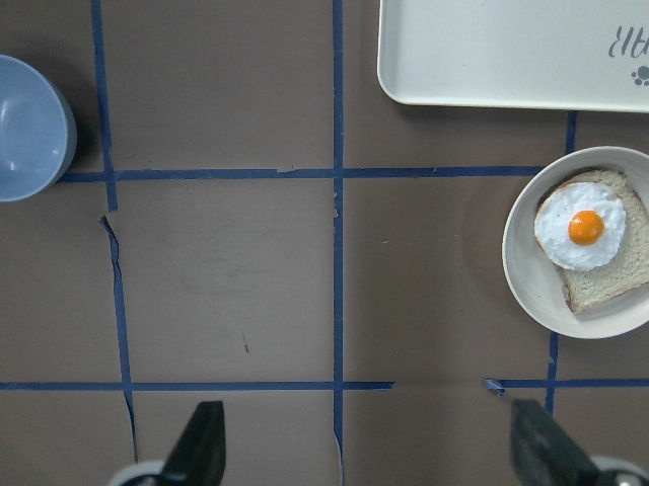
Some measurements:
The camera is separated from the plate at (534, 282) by 503mm.
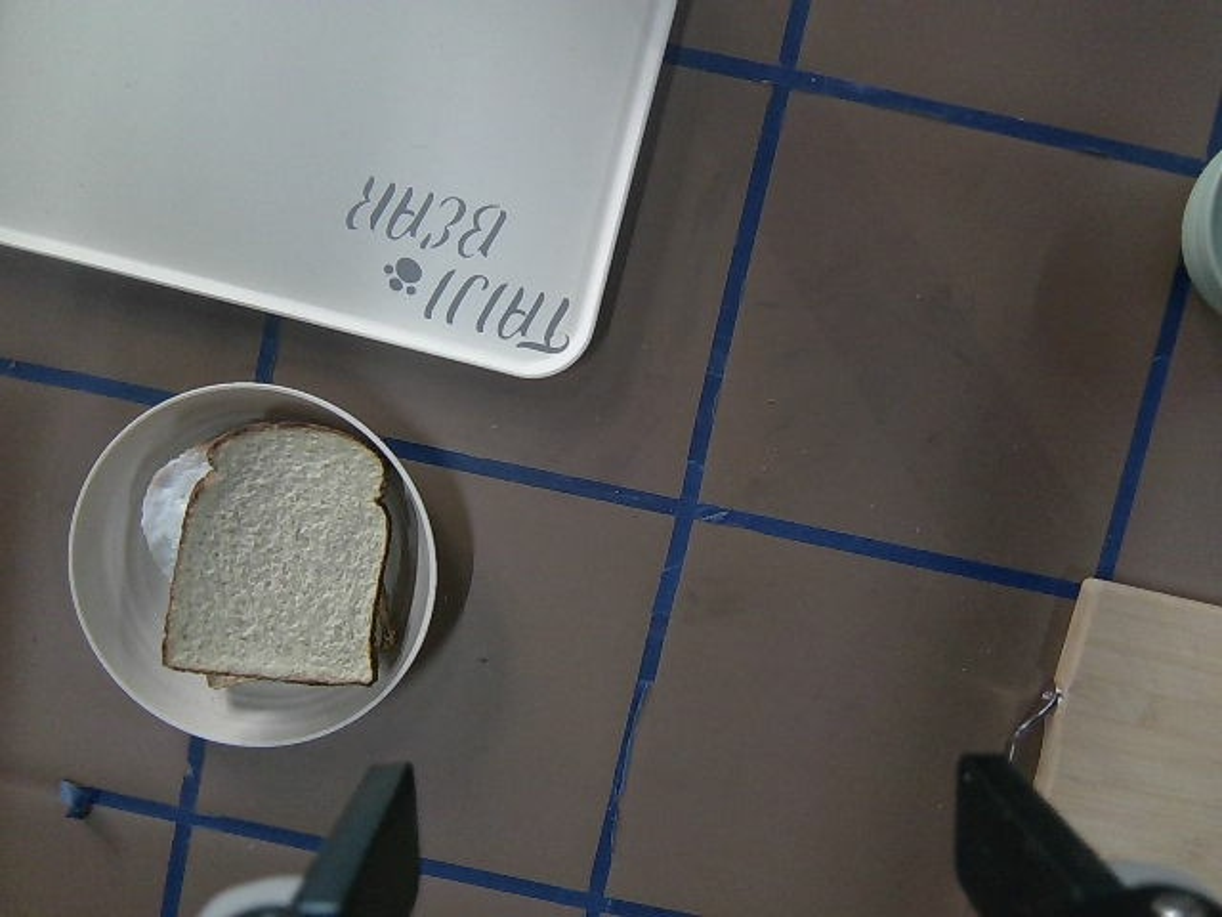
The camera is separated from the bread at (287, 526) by 464mm.
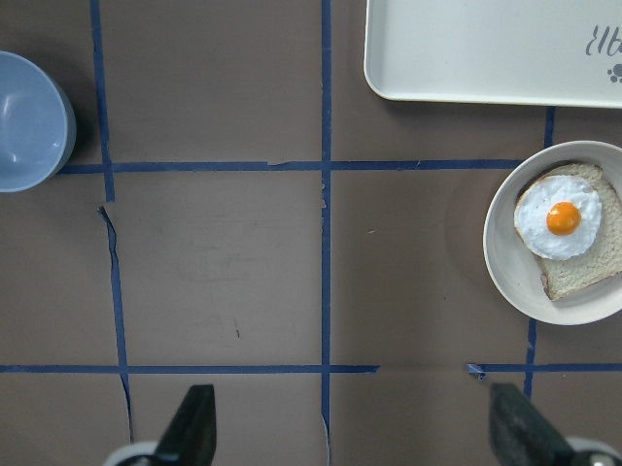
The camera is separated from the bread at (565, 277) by 494mm.
